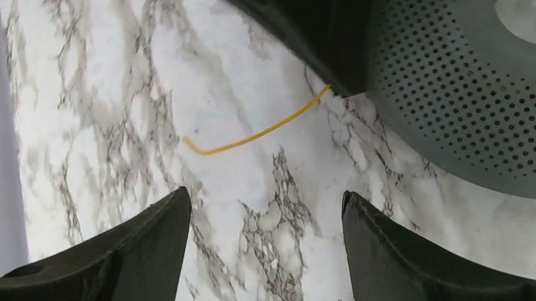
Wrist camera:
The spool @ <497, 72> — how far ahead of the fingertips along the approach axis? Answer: around 0.068 meters
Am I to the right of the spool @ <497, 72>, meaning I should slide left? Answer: no
